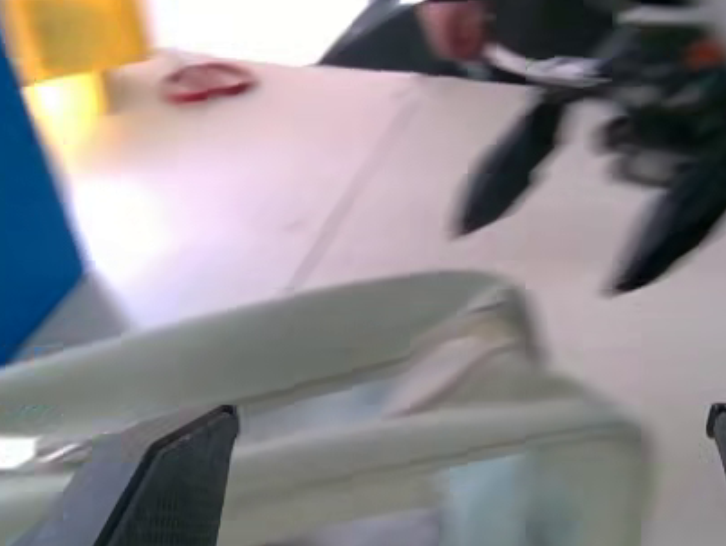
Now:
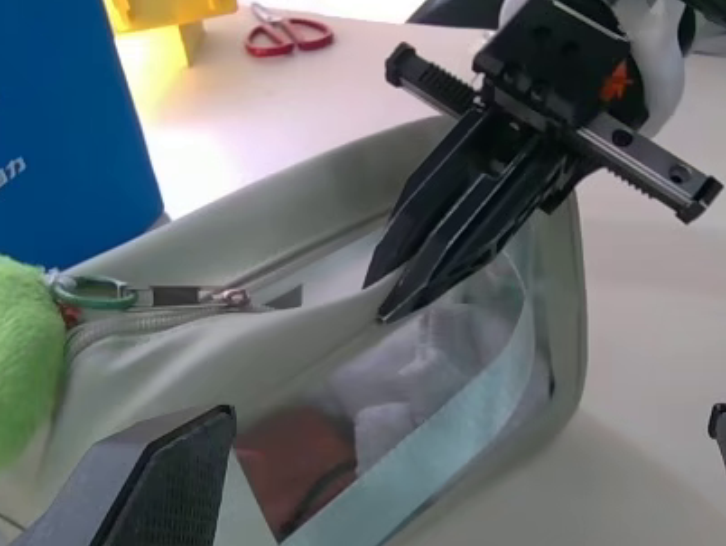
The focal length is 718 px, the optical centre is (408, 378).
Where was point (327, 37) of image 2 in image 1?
[246, 81]
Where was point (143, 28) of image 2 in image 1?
[58, 75]
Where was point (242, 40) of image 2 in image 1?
[161, 86]
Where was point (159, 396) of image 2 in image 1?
hidden
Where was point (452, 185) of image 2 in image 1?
moved
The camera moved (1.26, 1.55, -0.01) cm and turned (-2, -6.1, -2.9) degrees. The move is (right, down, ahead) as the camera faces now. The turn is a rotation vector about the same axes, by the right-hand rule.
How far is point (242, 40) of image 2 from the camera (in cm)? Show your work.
In image 1: (161, 86)
Lens distortion: small
Corrected for the turn = (161, 86) rotated by (2, 6.1, 2.9) degrees = (256, 55)
Disparity in y = 55 − 40 = 15 px
Pixels from centre = 55 − 378 = -323 px
Depth = (focal length × move down − pixels from centre × move ahead) / disparity = (718 × 1.55 − (-323) × (-0.01)) / 15 = (1112.9 − 3.23) / 15 = 1109.67 / 15 = 74.0 cm
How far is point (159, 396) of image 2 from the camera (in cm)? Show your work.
In image 1: hidden, so can't triangulate
Depth ≈ 17.8 cm
